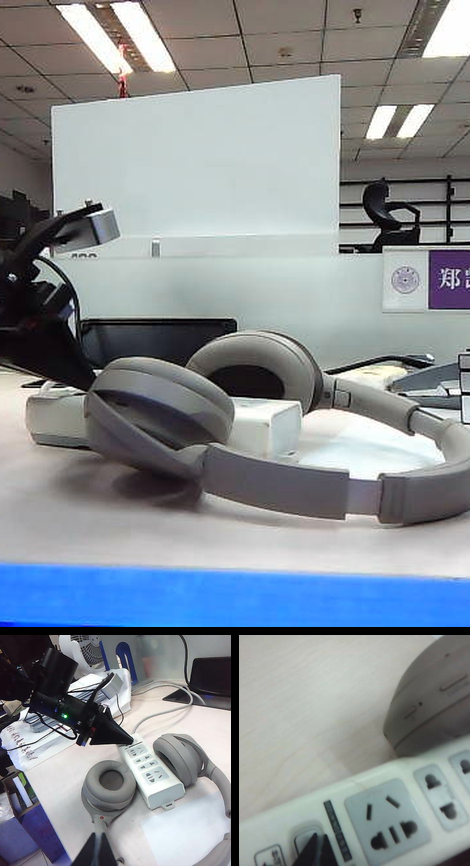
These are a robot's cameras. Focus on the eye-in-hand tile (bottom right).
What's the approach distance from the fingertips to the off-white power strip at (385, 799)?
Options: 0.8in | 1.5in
0.8in
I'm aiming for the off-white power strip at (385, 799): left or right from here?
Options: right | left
right
